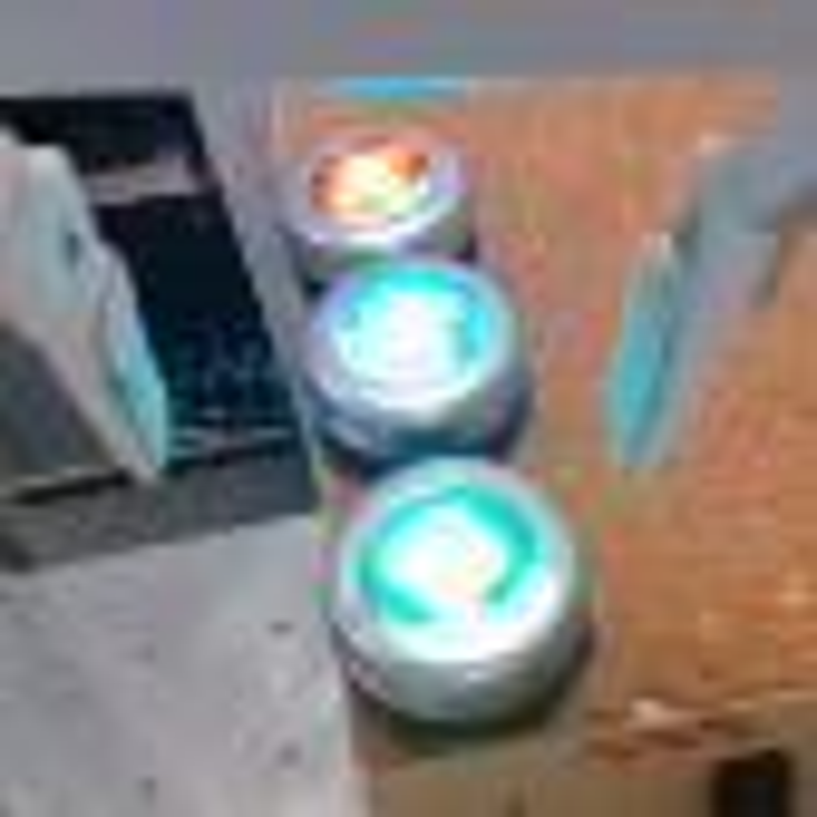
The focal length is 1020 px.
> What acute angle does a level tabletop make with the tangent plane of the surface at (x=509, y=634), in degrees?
Around 26 deg
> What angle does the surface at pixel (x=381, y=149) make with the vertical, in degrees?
Around 85 deg
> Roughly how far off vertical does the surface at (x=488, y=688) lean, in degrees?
Around 22 deg
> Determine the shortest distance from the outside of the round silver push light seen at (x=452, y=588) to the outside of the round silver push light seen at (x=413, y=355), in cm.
Around 1.5 cm
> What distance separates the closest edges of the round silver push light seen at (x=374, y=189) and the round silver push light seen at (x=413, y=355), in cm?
Around 1.6 cm
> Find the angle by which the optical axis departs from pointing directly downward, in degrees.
Around 39 deg
